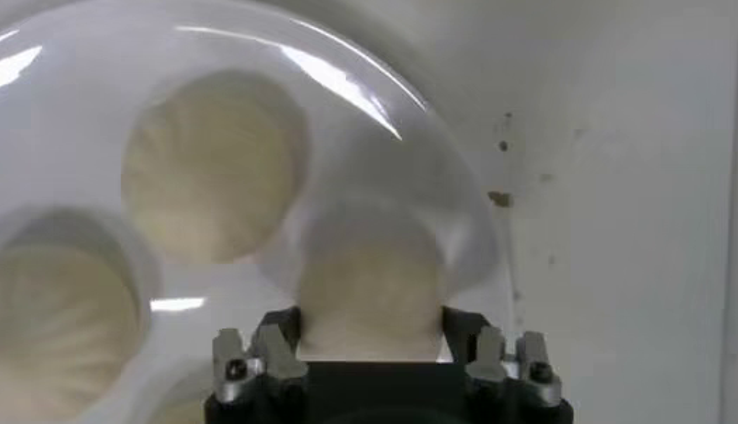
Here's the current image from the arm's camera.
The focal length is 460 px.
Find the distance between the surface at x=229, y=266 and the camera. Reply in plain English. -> It's about 9.9 inches away.
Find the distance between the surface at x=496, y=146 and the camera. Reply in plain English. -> It's roughly 10.2 inches from the lens.
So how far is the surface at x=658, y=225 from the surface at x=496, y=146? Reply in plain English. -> Around 4.4 inches.
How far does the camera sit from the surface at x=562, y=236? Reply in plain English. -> I'd say 10.6 inches.
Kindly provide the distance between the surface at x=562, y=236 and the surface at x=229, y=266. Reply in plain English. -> Just about 7.5 inches.
